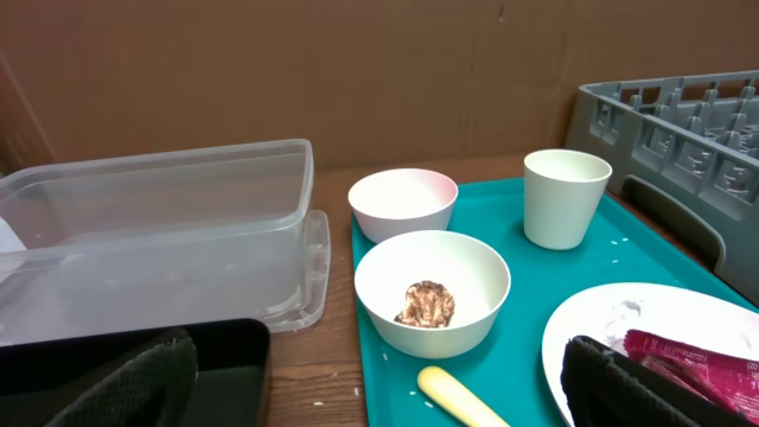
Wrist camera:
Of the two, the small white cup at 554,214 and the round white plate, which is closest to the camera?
round white plate

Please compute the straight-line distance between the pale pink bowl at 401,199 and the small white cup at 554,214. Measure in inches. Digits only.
7.0

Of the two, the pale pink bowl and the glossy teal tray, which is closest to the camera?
glossy teal tray

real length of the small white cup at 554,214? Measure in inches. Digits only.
4.0

